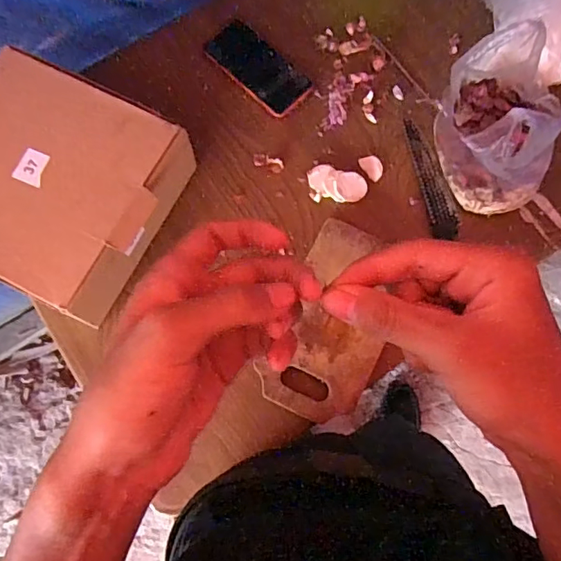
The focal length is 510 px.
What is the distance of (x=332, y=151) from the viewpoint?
734 mm

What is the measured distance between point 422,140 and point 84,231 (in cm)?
47.5

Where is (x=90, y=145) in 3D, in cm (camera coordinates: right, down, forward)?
(-23.0, -16.3, 62.1)

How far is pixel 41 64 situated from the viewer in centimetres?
65.3

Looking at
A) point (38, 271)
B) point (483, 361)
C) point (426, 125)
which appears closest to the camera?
point (483, 361)

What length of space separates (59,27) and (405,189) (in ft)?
1.878

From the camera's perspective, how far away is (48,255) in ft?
1.897

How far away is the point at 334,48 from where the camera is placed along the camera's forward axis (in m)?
0.773

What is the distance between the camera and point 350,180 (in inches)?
27.97

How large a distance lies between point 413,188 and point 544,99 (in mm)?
203

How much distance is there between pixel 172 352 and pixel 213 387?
0.056 metres

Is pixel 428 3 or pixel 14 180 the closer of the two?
pixel 14 180

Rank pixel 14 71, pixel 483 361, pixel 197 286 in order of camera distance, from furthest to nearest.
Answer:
pixel 14 71 > pixel 197 286 > pixel 483 361

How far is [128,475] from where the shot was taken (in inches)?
8.44

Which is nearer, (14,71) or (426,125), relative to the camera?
(14,71)

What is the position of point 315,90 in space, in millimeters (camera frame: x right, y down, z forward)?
(51, -278, 754)

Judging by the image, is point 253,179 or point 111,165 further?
point 253,179

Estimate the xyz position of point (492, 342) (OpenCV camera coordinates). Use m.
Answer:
(0.088, 0.026, 0.214)

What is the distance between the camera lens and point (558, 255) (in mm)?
1481

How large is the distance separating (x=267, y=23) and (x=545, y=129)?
444 mm

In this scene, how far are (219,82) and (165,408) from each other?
64.8cm

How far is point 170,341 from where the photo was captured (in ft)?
0.656

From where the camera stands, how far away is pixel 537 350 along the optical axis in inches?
8.56
